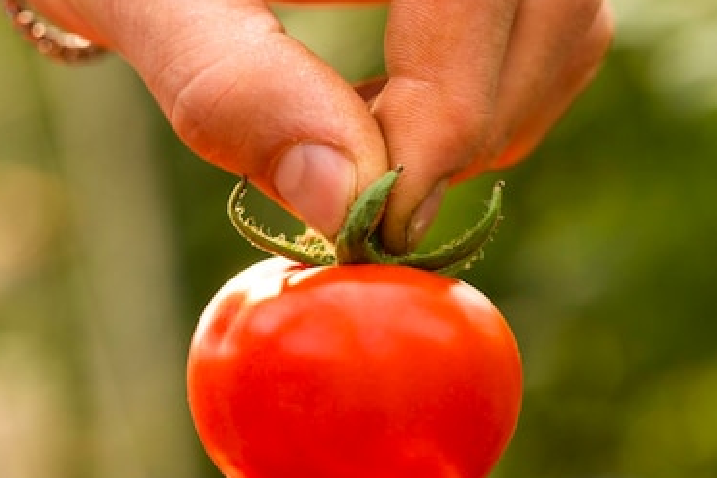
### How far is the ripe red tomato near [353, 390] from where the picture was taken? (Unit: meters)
0.441

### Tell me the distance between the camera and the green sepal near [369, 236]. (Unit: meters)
0.460

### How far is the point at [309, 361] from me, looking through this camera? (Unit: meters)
0.442

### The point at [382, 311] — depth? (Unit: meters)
0.444

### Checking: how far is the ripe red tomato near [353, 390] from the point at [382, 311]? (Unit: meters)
0.014

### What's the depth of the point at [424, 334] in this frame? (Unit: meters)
0.444

